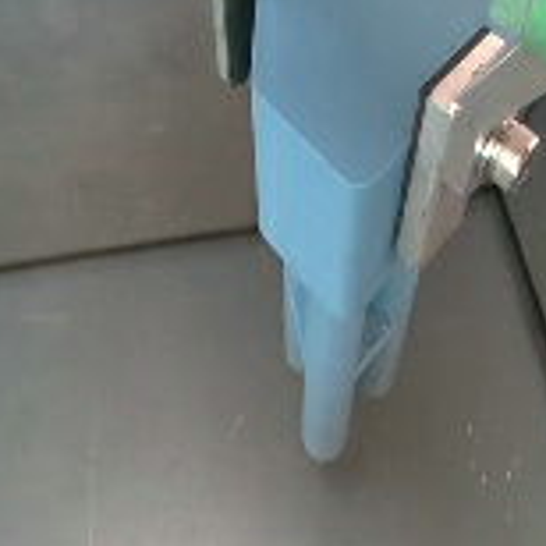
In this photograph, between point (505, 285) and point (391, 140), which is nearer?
point (391, 140)

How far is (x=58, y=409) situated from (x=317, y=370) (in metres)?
0.169

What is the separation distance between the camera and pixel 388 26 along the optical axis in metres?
0.144

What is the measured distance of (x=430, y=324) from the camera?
1.025 ft

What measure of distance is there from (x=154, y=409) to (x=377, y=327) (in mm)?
139

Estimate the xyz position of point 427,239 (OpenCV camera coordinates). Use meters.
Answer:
(0.039, -0.006, 0.137)

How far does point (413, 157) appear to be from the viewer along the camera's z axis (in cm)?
13.0

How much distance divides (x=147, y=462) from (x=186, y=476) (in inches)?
0.83

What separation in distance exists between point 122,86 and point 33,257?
9.3cm

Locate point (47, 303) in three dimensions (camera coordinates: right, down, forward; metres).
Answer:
(-0.131, 0.013, 0.329)

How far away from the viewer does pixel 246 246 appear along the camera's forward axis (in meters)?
0.339

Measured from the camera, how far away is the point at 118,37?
0.308m

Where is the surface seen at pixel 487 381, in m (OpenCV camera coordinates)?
(0.116, 0.044, 0.297)

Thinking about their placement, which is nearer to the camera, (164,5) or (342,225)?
(342,225)

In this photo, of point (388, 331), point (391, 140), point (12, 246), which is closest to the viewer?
point (391, 140)

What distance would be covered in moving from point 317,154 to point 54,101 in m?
0.231

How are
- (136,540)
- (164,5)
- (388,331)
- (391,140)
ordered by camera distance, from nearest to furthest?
(391,140) < (388,331) < (136,540) < (164,5)

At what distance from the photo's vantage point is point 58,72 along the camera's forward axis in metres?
0.311

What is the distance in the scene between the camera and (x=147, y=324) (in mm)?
320

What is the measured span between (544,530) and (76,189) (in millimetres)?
284

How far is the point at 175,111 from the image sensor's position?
31.9 cm

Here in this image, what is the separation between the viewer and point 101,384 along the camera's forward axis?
30.6 centimetres

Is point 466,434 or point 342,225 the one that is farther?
point 466,434
